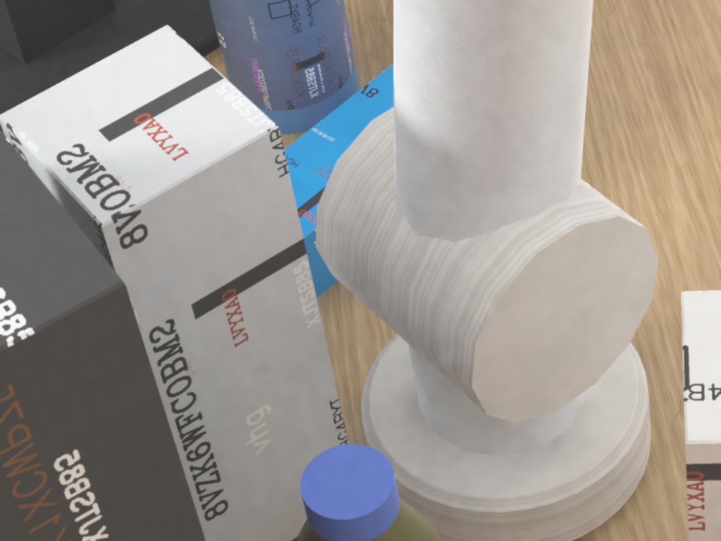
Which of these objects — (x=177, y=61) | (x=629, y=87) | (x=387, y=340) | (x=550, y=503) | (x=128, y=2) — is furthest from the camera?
(x=128, y=2)

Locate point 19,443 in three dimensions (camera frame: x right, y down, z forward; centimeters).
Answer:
(-8.3, 4.2, 52.6)

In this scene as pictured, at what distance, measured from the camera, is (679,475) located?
0.835 metres

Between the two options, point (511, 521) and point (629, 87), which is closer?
point (511, 521)

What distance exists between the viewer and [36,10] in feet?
3.389

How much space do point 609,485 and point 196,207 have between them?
209mm

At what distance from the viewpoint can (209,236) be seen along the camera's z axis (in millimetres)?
711

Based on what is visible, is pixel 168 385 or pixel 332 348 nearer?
pixel 168 385

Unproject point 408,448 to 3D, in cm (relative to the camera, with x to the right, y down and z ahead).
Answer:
(1.8, 6.8, 81.7)

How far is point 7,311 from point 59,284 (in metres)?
0.014

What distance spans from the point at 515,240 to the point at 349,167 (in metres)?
0.078

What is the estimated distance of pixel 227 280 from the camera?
72.8 centimetres

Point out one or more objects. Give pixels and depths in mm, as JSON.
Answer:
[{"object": "box", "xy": [199, 268], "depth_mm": 717}]

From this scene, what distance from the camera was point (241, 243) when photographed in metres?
0.722

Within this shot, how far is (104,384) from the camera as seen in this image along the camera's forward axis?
0.530 m

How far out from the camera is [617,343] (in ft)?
2.543

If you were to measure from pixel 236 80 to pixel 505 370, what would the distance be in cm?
29.8

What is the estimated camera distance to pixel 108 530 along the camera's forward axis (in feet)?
1.848
